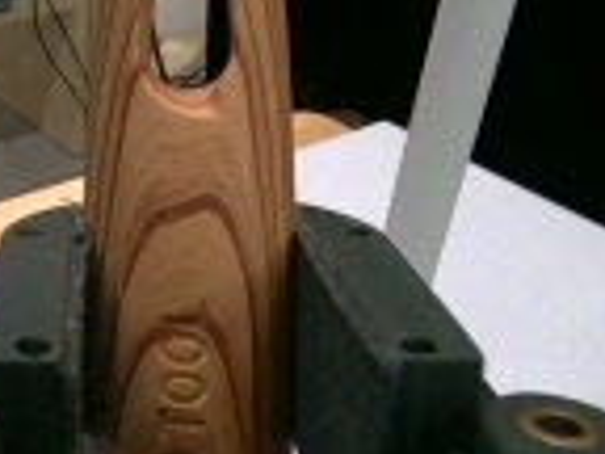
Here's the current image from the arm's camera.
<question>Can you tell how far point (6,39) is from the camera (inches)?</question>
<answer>The range from the camera to point (6,39) is 76.4 in.</answer>
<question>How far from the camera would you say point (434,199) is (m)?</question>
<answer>The camera sees point (434,199) at a depth of 0.291 m.</answer>
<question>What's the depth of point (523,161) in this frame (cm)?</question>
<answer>Point (523,161) is at a depth of 150.7 cm.</answer>
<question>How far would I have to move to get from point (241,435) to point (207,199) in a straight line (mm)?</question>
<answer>The segment joining point (241,435) and point (207,199) has a length of 25 mm.</answer>
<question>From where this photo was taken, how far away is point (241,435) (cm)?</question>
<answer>Point (241,435) has a depth from the camera of 9.6 cm.</answer>
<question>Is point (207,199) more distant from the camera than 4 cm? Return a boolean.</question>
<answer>True</answer>
